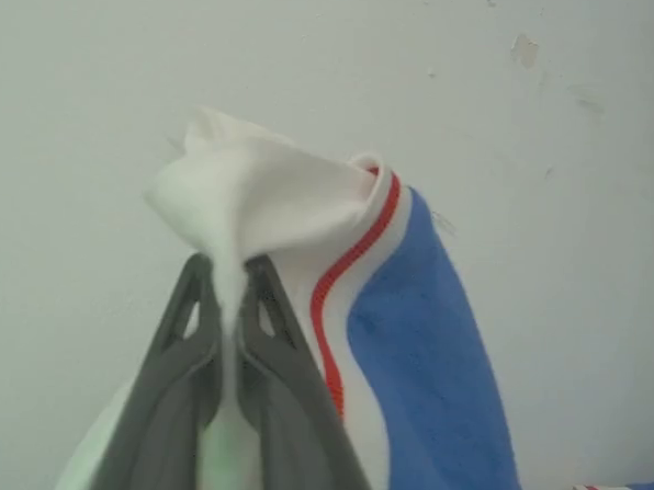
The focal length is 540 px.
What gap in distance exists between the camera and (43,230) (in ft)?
0.64

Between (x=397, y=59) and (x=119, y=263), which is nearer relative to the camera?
(x=119, y=263)

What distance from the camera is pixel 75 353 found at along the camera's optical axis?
0.651 ft

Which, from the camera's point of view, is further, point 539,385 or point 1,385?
point 539,385

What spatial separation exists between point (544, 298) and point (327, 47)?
0.516 feet

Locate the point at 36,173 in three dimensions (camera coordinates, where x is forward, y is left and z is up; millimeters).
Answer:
(196, 112, 27)

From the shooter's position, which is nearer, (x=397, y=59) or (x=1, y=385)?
(x=1, y=385)

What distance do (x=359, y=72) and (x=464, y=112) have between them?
5.7 cm

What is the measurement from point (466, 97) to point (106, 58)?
0.558ft

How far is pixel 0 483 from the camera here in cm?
18.8

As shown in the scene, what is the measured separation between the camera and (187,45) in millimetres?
222

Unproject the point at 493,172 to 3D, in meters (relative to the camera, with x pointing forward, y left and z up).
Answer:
(0.275, -0.079, 0.035)

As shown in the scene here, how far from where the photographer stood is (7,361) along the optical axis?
189 mm

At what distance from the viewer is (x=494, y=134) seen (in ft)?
0.91

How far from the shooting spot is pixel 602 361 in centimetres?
29.1

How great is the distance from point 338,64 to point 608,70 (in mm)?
158

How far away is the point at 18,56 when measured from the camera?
0.20m
